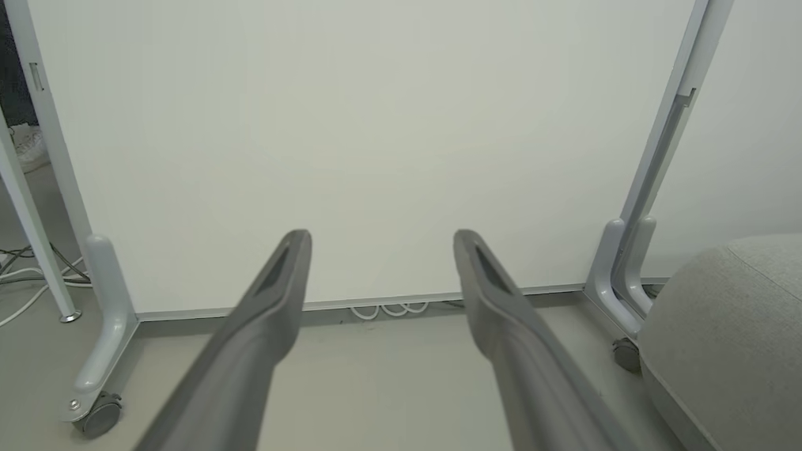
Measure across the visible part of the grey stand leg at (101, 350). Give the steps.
True span ≈ 23.5 cm
Opposite edges: (94, 406), (115, 254)
Span in the image = √((115 - 94)² + (406 - 254)²) = 153 px
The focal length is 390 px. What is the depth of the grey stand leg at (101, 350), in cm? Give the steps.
Distance from the camera = focal length × true span / span in the image = 390 × 23.5 / 153 = 59.9 cm
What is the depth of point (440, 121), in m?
0.626
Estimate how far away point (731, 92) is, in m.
0.694
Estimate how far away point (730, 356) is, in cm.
47.0
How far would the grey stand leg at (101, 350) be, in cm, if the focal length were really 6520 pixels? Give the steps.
Distance from the camera = focal length × true span / span in the image = 6520 × 23.5 / 153 = 1001.4 cm
